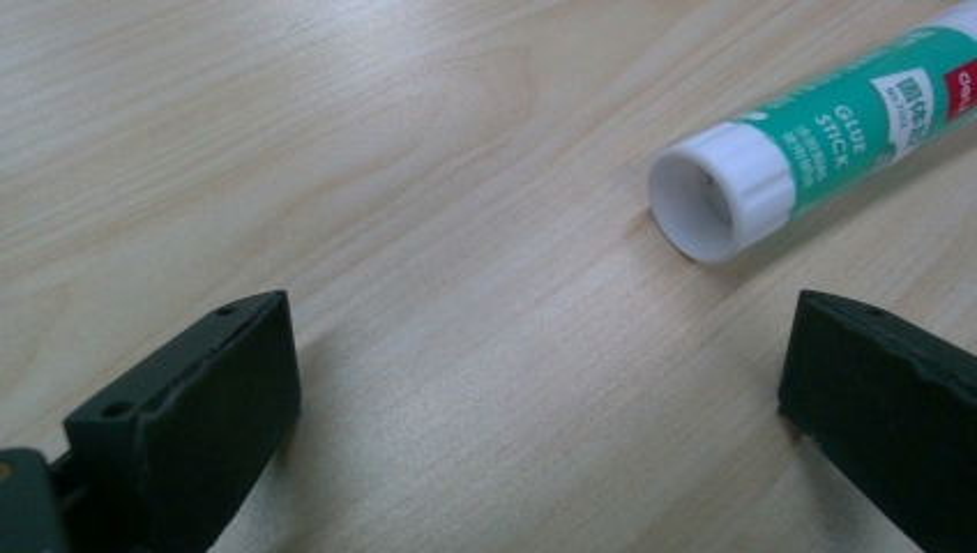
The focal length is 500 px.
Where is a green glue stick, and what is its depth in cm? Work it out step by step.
Pixel: (747, 173)
Opposite edges: (803, 86), (852, 183)
Size in pixels = √((852 - 803)² + (183 - 86)²) = 109 px
True size ≈ 2.2 cm
Depth = focal length × true size / size in pixels = 500 × 2.2 / 109 = 10.1 cm
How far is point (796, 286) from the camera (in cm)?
11.1
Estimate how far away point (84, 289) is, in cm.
11.1
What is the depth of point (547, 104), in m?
0.135
